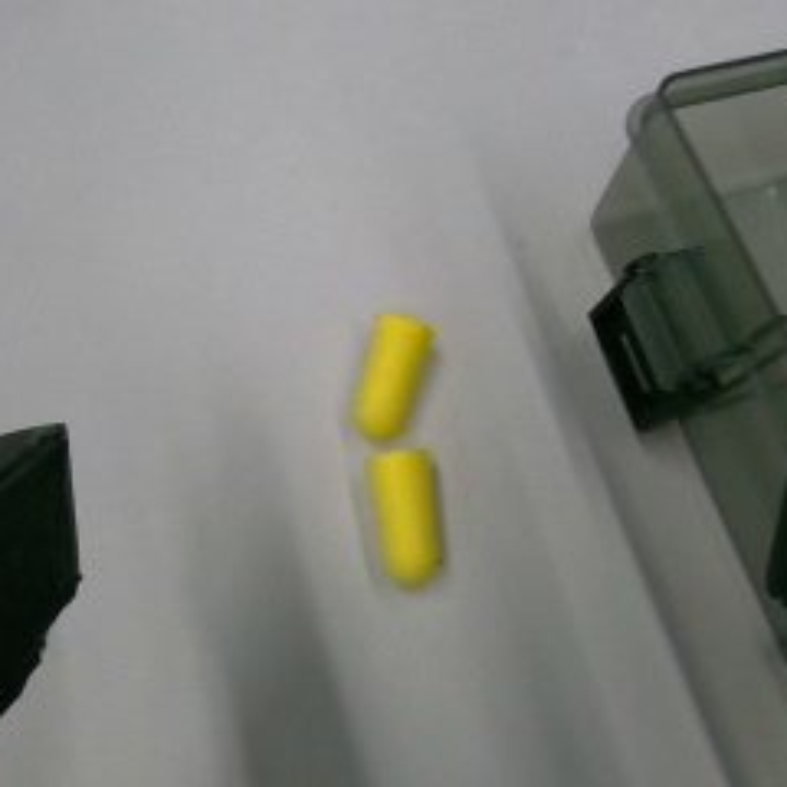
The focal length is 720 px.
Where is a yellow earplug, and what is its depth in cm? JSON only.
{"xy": [401, 336], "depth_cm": 14.1}
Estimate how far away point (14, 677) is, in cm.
7.4
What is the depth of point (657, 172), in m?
0.12
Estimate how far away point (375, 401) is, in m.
0.14
